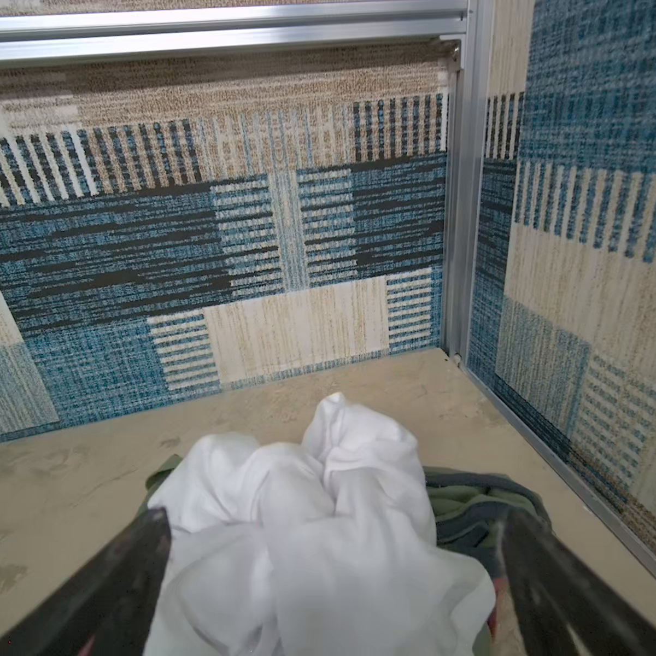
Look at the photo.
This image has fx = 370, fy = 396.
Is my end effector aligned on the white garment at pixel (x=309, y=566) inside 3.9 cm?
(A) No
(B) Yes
A

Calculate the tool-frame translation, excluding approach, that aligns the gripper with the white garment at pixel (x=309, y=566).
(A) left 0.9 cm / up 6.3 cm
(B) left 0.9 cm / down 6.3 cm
B

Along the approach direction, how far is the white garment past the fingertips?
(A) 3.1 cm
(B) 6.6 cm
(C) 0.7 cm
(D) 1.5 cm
A

